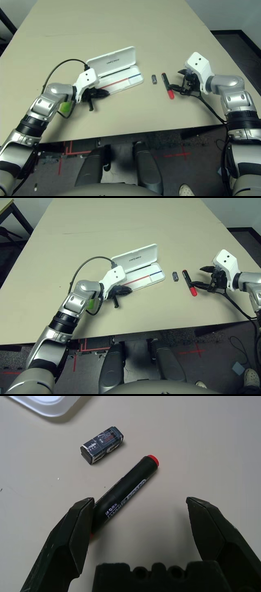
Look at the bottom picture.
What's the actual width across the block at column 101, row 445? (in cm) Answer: 1.9 cm
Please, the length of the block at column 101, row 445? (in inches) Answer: 1.8 in
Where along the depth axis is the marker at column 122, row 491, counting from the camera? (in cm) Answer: 14.3 cm
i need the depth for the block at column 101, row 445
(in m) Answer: 0.154 m
